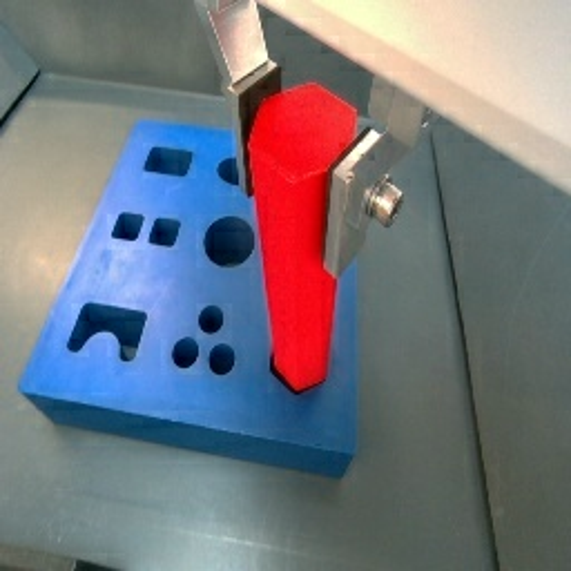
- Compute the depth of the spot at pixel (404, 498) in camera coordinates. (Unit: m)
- approximately 0.257 metres
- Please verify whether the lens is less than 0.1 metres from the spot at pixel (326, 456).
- no
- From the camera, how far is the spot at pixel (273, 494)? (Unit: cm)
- approximately 25.4 centimetres
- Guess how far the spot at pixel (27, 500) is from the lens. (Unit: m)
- approximately 0.246 metres
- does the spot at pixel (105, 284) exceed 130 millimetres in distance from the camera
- yes
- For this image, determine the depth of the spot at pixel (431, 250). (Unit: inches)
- approximately 14.3 inches
